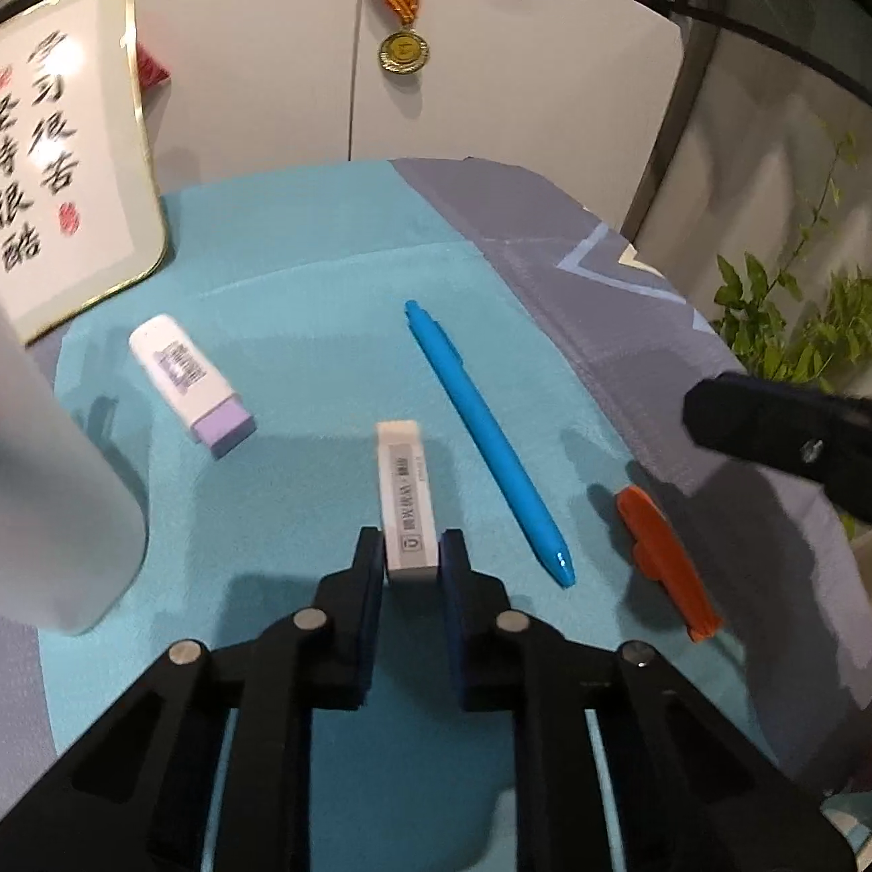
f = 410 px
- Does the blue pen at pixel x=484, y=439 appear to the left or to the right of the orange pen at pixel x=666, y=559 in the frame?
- Left
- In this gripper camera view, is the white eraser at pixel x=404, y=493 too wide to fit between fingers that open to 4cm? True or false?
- False
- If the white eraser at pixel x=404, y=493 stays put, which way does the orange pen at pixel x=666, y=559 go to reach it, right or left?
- Left
